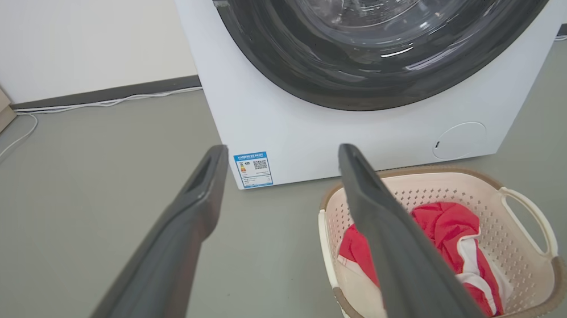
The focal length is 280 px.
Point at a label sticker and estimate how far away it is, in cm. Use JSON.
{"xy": [252, 163], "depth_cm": 58.8}
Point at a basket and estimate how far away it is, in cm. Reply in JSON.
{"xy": [421, 185], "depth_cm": 50.2}
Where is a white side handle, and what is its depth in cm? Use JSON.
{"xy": [507, 192], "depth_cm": 42.1}
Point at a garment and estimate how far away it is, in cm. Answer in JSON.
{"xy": [446, 221], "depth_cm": 46.3}
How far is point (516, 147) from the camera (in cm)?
69.4
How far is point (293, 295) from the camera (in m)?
0.487
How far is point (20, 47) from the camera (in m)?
0.896
